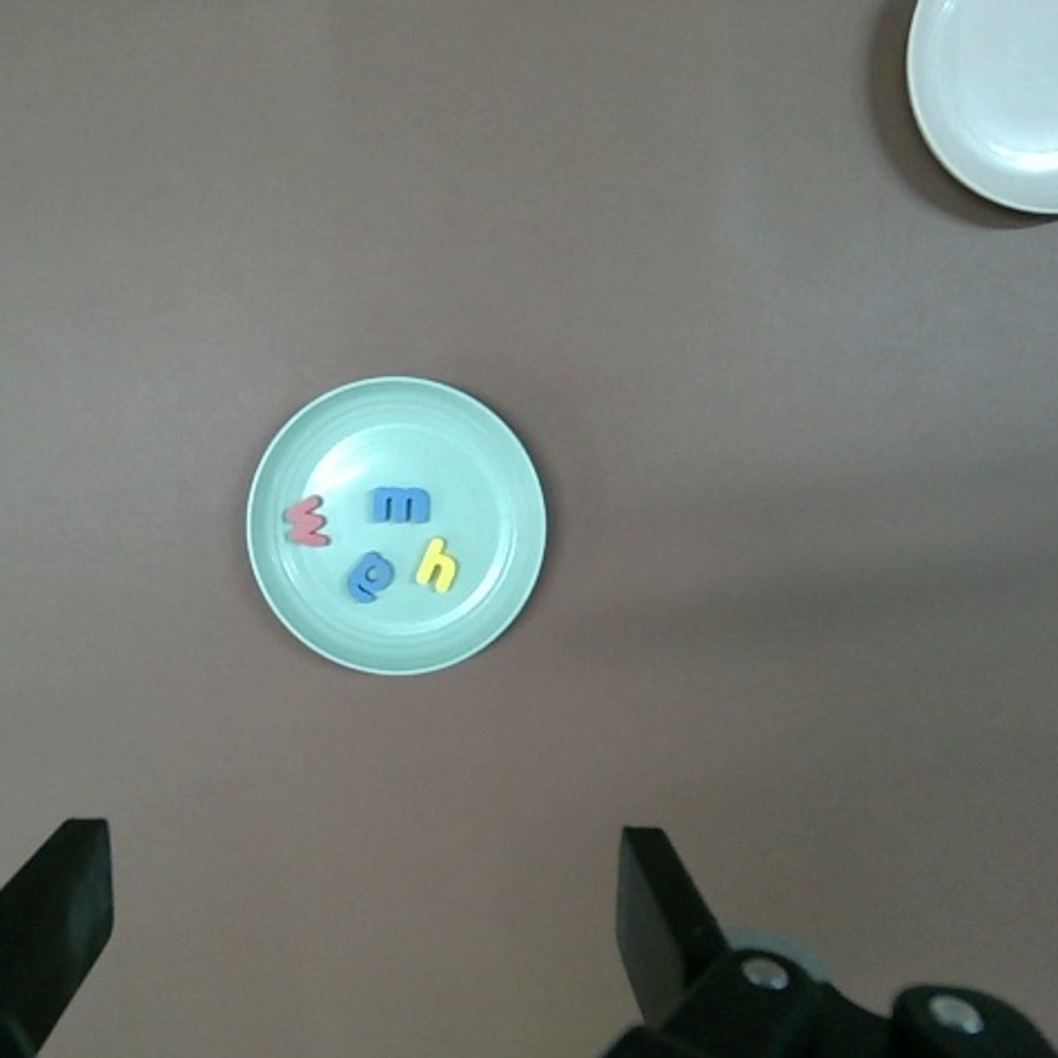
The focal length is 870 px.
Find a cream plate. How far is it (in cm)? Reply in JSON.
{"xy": [1027, 90], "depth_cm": 55.0}
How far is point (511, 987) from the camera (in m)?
0.64
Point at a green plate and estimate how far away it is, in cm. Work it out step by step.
Pixel: (373, 435)
Edges: (246, 525), (546, 525)
Size in pixels = 546 - 246 = 300 px
Physical size ≈ 20.2 cm
Depth = focal length × physical size / size in pixels = 870 × 20.2 / 300 = 58.6 cm
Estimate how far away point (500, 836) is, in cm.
62.5
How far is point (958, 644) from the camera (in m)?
0.60
